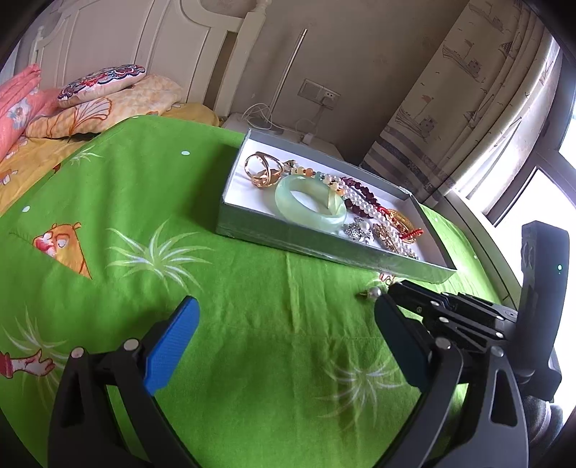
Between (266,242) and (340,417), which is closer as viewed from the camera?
(340,417)

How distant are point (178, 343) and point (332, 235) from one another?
0.425 ft

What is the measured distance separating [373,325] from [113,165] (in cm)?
29.0

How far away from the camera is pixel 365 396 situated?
116mm

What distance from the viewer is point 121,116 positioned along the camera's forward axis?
42.8cm

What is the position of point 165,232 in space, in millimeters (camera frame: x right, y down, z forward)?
(-92, -4, 149)

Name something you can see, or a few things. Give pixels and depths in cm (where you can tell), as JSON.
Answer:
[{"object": "curtain", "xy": [468, 101]}, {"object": "box", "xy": [324, 252], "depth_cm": 18.3}]

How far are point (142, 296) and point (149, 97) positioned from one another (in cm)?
75.9

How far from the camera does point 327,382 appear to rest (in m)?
0.117

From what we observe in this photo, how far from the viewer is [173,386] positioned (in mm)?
85

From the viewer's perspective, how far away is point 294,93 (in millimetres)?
817

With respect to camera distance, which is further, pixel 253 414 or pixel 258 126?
pixel 258 126

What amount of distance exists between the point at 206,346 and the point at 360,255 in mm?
142

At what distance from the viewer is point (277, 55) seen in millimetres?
689

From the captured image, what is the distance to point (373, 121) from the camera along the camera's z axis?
2.996ft

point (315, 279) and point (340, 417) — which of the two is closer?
point (340, 417)

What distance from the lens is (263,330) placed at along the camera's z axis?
129 mm

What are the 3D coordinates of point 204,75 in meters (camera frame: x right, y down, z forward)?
(-0.345, -0.673, 0.691)
